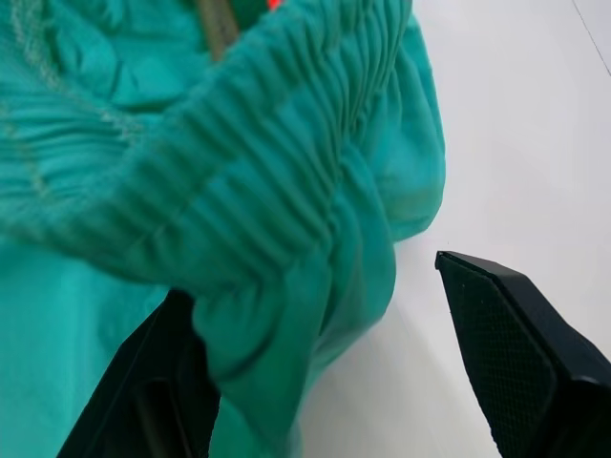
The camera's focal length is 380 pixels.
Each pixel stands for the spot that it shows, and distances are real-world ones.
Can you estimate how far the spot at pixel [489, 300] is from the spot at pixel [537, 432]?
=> A string stretched from the spot at pixel [537, 432] to the spot at pixel [489, 300] would measure 0.024 m.
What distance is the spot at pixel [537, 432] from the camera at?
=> The spot at pixel [537, 432] has a depth from the camera of 0.062 m.
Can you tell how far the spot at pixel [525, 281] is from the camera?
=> The z-distance from the camera to the spot at pixel [525, 281] is 0.075 m.
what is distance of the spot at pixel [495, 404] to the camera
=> The depth at the spot at pixel [495, 404] is 0.073 m.
